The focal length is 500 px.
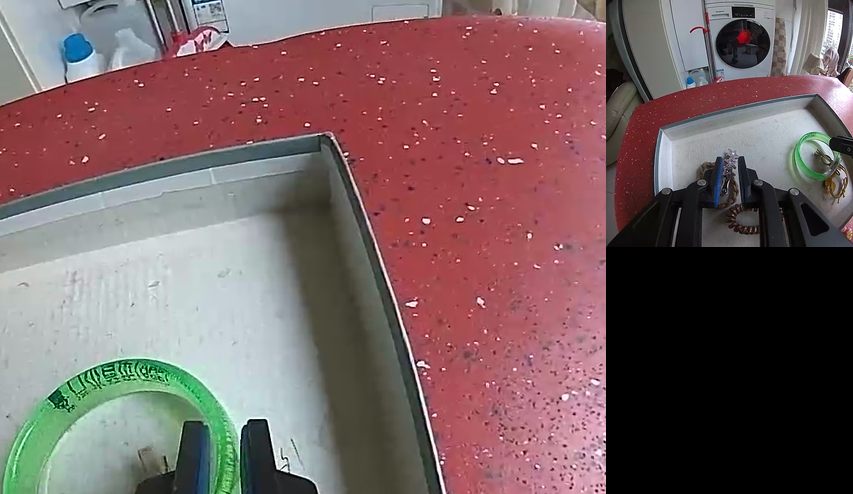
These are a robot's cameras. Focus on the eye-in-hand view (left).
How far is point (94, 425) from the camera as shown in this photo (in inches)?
5.69

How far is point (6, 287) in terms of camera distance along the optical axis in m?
0.181

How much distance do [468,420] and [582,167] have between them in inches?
5.33

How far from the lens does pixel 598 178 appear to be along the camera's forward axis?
0.203m

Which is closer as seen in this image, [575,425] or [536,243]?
[575,425]

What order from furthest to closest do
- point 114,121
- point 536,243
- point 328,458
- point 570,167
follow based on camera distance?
1. point 114,121
2. point 570,167
3. point 536,243
4. point 328,458

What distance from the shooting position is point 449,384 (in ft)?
0.502

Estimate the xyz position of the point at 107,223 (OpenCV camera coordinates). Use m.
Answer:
(-0.074, -0.010, 0.181)

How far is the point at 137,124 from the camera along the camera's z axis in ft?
0.795

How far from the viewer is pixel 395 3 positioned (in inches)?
41.55

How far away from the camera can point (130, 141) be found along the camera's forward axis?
0.235 metres

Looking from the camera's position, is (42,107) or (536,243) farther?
(42,107)

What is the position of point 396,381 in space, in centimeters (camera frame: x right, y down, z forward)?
(2.5, 3.5, 12.7)

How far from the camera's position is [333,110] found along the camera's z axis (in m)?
0.234

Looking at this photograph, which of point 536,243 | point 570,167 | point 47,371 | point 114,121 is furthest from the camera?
point 114,121

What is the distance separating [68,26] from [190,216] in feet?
3.463

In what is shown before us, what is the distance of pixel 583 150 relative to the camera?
0.700ft

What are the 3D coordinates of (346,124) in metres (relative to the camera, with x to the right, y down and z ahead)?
(0.021, -0.057, 0.227)

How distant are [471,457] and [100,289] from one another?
0.473 ft

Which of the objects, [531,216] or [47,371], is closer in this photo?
[47,371]

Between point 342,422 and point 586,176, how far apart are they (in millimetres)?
160

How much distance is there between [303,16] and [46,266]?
1.027 m
